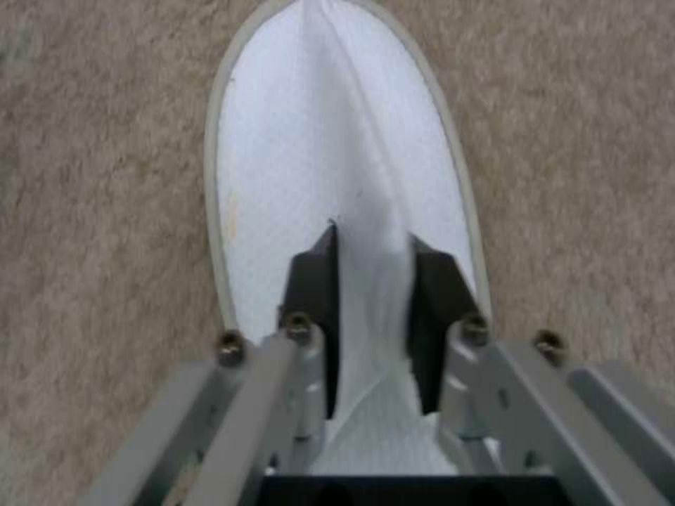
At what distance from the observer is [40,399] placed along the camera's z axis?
12.3cm

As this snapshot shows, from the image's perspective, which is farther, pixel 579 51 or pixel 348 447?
pixel 579 51

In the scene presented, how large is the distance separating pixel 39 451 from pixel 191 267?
71 mm

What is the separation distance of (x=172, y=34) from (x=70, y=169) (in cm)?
6.2

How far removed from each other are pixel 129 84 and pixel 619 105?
0.709 feet

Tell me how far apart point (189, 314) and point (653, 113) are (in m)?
0.206

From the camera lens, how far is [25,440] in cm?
12.1

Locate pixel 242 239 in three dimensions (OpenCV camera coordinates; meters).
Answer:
(-0.040, -0.004, 0.140)

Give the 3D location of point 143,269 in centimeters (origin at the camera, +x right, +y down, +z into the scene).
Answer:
(-7.7, 0.5, 13.2)

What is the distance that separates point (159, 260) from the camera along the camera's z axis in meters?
0.133

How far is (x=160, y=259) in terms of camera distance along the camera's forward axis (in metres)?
0.133

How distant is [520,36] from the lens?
0.502ft

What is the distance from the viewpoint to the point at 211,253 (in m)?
0.135

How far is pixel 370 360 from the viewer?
12.6cm

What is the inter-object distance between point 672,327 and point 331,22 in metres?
0.167

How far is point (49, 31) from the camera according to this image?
0.152 meters

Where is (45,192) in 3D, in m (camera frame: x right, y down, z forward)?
(-0.122, -0.019, 0.138)

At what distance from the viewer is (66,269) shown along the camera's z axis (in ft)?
0.434

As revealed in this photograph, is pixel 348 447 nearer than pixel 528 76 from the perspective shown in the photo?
Yes
